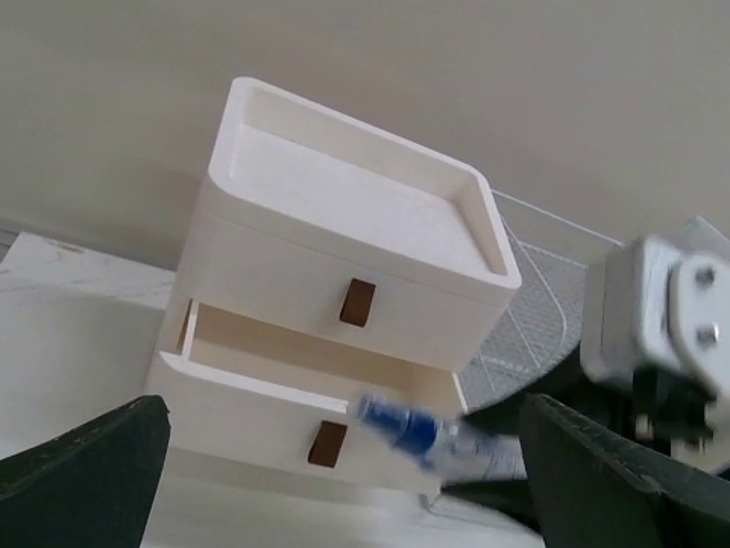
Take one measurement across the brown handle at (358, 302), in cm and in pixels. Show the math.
Physical size ≈ 3.4 cm
Opposite edges: (351, 324), (365, 282)
Apparent size = √((365 - 351)² + (324 - 282)²) = 44 px
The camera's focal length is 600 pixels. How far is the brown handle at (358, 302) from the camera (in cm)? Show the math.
Depth = focal length · physical size / apparent size = 600 · 3.4 / 44 = 46.4 cm
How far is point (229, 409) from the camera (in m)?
0.423
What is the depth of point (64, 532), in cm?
10.1
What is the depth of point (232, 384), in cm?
41.3
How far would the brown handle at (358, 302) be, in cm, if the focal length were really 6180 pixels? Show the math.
Depth = focal length · physical size / apparent size = 6180 · 3.4 / 44 = 477.5 cm
